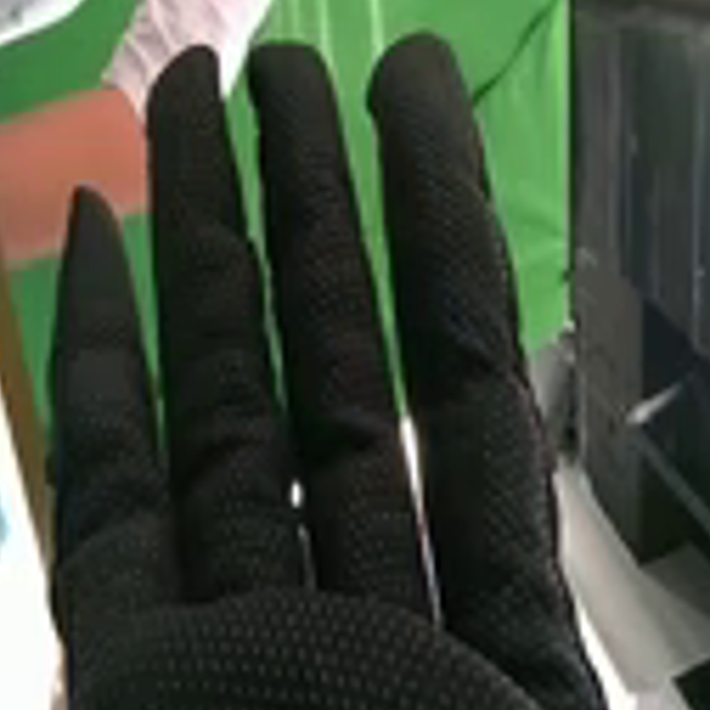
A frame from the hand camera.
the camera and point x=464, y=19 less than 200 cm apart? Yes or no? yes
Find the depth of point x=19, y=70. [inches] About 42.2 in.
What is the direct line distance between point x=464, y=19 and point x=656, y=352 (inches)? Just about 67.3 in.
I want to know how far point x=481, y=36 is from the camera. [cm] Its depth is about 126.9 cm.
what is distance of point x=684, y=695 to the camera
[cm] 254.4 cm, roughly.
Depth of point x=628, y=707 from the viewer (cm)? That's 264.7 cm.
